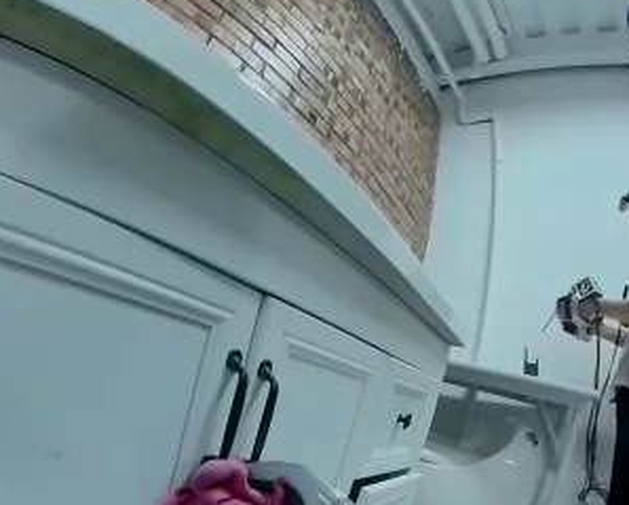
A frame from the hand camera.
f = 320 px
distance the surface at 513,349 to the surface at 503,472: 79 centimetres
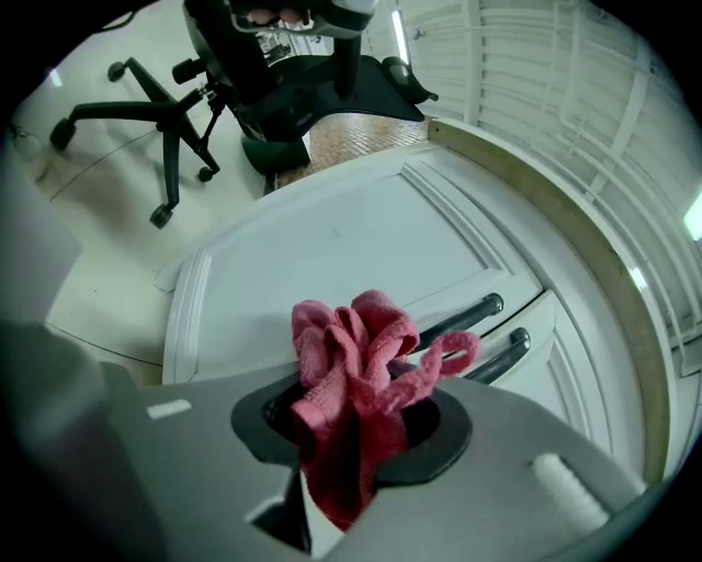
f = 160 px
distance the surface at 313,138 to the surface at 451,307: 289 centimetres
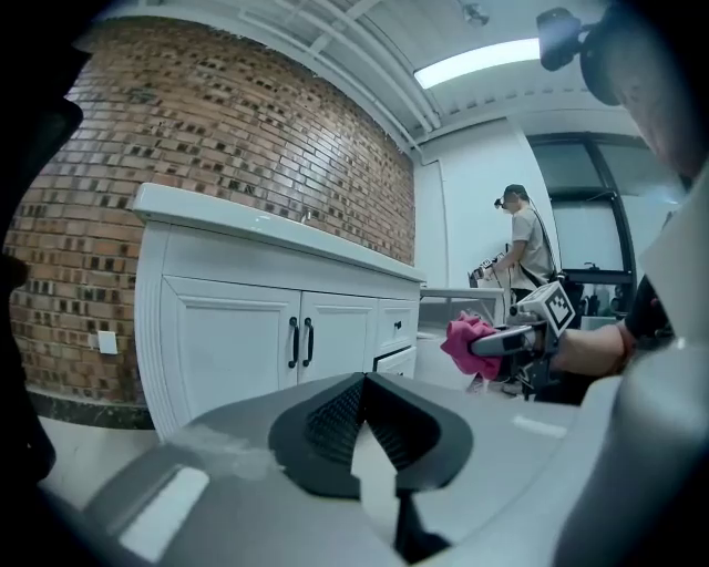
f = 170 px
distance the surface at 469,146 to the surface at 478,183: 56 centimetres
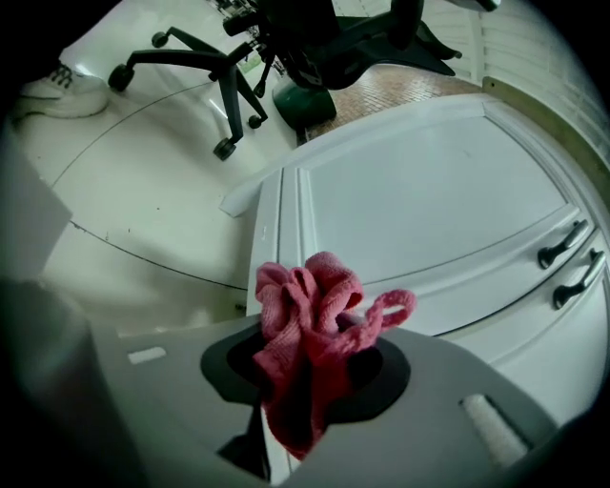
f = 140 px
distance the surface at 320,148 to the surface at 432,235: 22 centimetres
